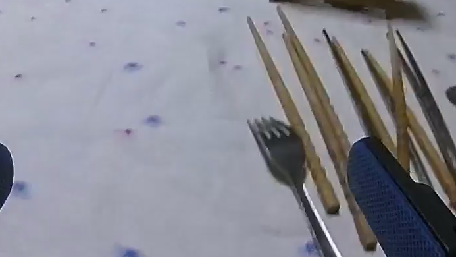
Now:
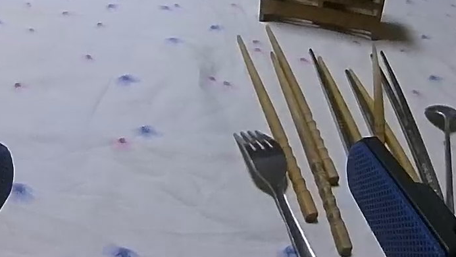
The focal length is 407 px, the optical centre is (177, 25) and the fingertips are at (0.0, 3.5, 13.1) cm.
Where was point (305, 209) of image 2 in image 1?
[326, 201]
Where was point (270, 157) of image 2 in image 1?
[287, 145]
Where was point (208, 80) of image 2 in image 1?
[218, 64]
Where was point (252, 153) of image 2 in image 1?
[267, 141]
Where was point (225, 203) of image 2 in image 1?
[239, 196]
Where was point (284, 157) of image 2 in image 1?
[301, 144]
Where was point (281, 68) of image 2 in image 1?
[295, 50]
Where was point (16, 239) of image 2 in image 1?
[16, 242]
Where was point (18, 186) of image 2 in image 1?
[19, 183]
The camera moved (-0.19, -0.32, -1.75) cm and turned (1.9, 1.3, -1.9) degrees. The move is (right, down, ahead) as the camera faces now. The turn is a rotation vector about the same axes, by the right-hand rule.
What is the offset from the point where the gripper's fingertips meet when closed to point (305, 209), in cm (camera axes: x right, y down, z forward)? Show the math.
Same point in image 1: (326, 201)
Lens distortion: too large to triangulate
Depth ≈ 20.7 cm
Right of the camera ≈ 7.3 cm
Down from the camera ≈ 10.5 cm
From the fingertips = (right, down, depth) - fingertips = (7.3, 10.5, 20.7) - (0.0, 3.5, 13.1) = (7.3, 7.0, 7.6) cm
Between the fingers? no
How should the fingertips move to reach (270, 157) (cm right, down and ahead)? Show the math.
Same point in image 1: (287, 145)
Lens distortion: too large to triangulate
Depth ≈ 23.8 cm
Right of the camera ≈ 5.8 cm
Down from the camera ≈ 8.2 cm
From the fingertips = (right, down, depth) - fingertips = (5.8, 8.2, 23.8) - (0.0, 3.5, 13.1) = (5.8, 4.7, 10.7) cm
Between the fingers? no
